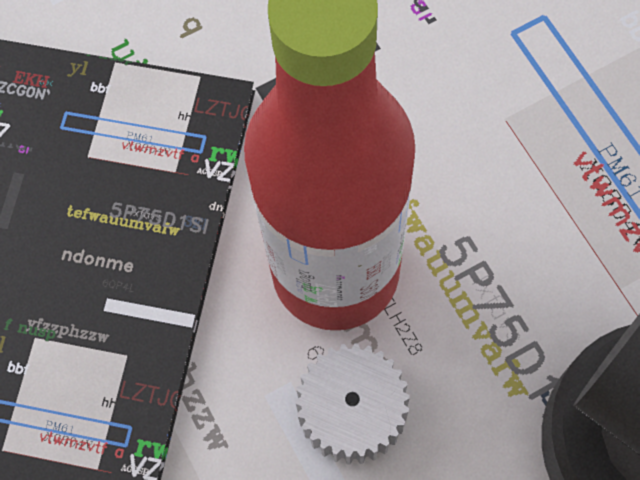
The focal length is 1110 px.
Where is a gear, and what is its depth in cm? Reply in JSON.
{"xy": [344, 388], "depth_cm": 47.5}
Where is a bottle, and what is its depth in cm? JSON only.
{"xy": [330, 165], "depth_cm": 35.4}
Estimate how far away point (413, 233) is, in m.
0.523
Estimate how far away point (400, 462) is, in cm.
48.8
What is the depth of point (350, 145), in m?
0.349
